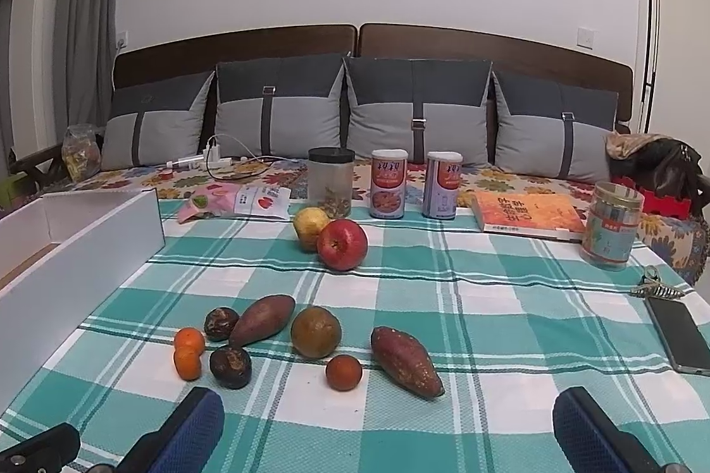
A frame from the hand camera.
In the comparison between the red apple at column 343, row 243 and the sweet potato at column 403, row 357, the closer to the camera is the sweet potato.
